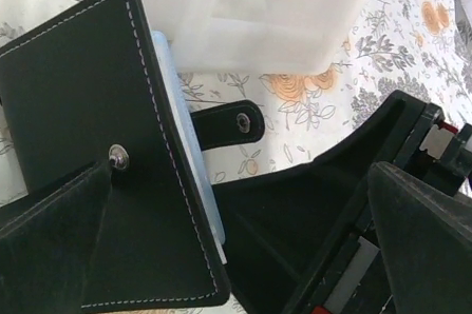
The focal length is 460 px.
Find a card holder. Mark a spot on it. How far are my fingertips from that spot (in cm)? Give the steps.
Where the fingertips would meet: pixel (241, 173), depth ≈ 14.9 cm
Card holder: pixel (76, 72), depth ≈ 14.8 cm
Ahead = object depth − fingertip depth = 14.8 − 14.9 = -0.1 cm
Right of the fingertips ≈ -5.4 cm
Down from the fingertips ≈ -3.3 cm
Straight-line distance = √(ahead² + right² + down²) = √((-0.1)² + (-5.4)² + (-3.3)²) = 6.3 cm
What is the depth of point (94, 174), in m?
0.137
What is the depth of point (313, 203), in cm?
17.2
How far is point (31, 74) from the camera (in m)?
0.157
